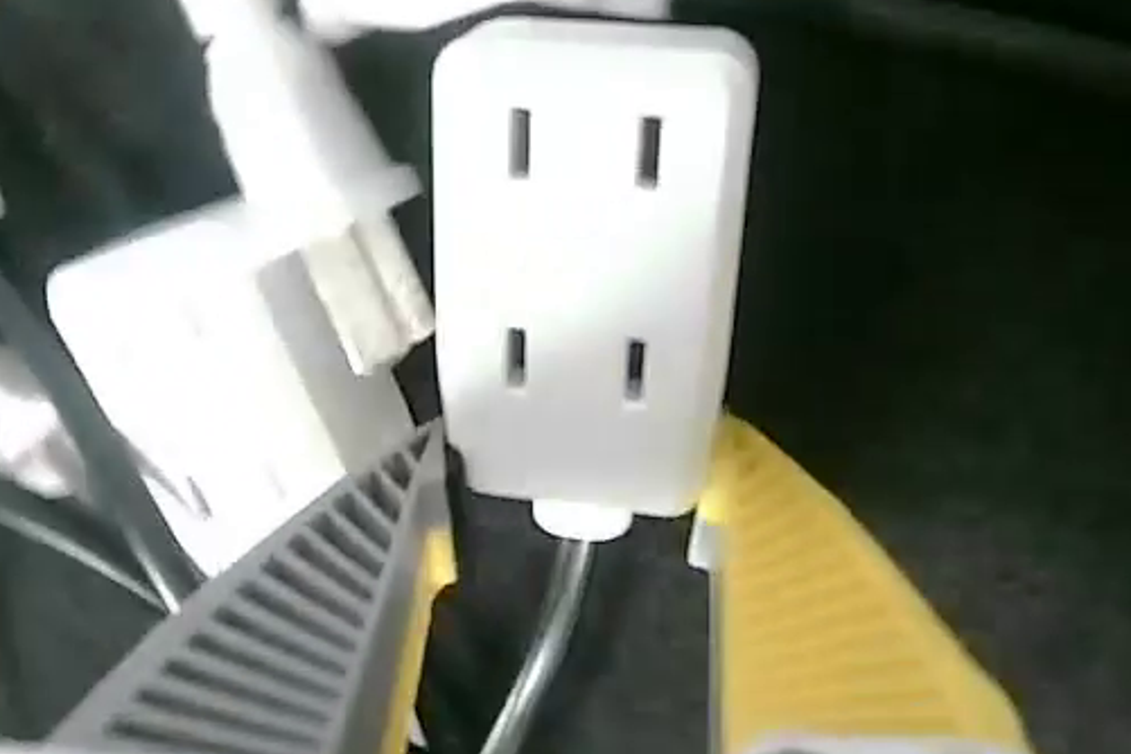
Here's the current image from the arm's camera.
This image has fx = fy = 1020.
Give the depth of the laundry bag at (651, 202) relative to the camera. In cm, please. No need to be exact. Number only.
No laundry bag in this image.

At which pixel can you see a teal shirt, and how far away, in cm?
Teal shirt not visible.

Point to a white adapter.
(213, 366)

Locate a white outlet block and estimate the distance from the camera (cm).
(590, 231), 10 cm

